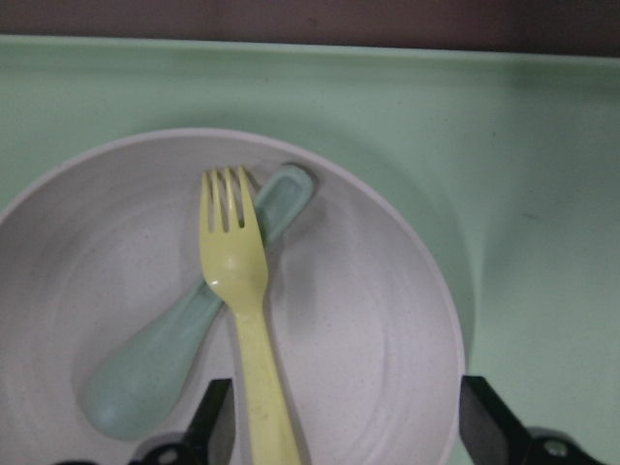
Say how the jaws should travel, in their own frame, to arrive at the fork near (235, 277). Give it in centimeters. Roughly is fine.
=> left 4; up 4; forward 2
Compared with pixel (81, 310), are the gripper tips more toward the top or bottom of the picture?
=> bottom
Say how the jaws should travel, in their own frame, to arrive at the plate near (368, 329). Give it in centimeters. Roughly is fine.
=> right 1; up 1; forward 4
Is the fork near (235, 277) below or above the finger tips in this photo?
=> above
